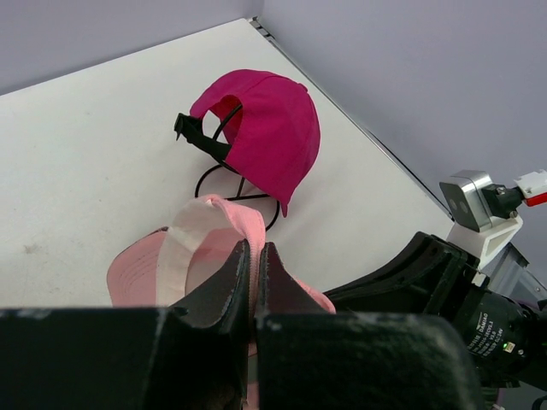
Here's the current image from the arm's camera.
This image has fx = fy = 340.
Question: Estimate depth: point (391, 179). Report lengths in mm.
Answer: 694

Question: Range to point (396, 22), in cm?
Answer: 62.6

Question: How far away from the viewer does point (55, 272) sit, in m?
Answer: 0.440

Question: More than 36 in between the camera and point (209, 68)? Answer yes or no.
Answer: no

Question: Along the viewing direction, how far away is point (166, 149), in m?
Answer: 0.571

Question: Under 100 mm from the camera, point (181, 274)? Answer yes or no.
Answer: no

